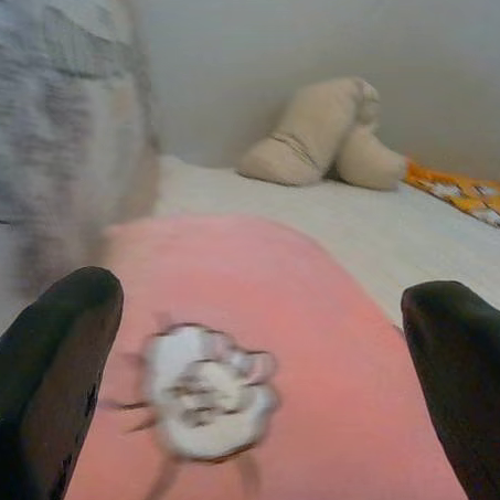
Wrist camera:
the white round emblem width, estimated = 3 inches
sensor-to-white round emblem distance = 9 inches
